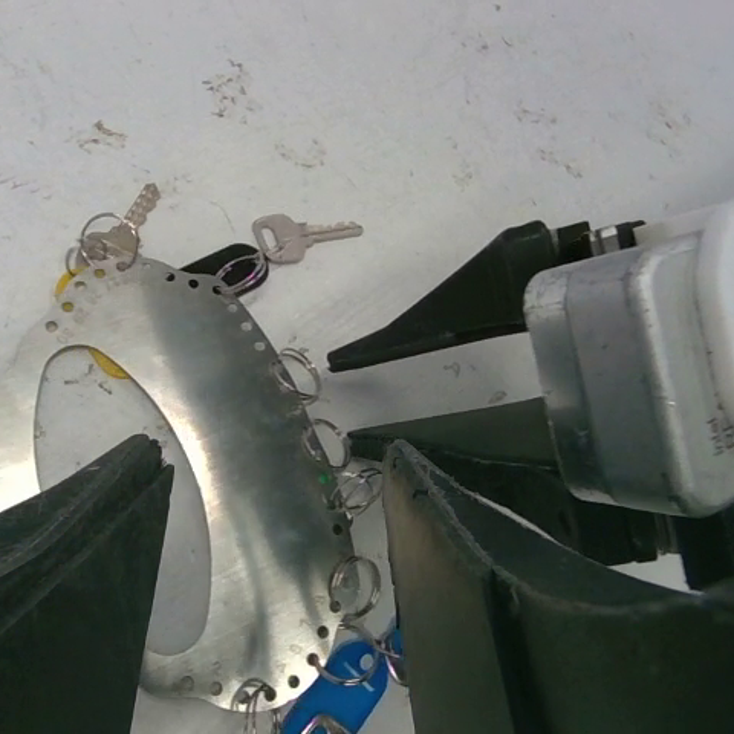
Right or left — which way should the gripper go to line up with the yellow tag at column 104, row 363? Return JSON.
=> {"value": "left"}
Which lateral direction decreases the gripper's distance from the silver plate at column 155, row 314? Return JSON.
=> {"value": "left"}
